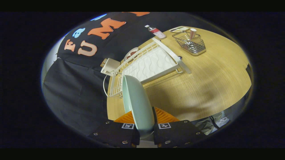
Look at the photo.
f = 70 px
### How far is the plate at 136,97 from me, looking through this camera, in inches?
3.8in

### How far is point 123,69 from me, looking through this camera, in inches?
21.8in

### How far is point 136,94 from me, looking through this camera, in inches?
3.9in

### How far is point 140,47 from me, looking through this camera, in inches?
22.6in

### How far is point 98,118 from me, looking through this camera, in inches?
29.6in

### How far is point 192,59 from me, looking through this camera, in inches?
8.4in

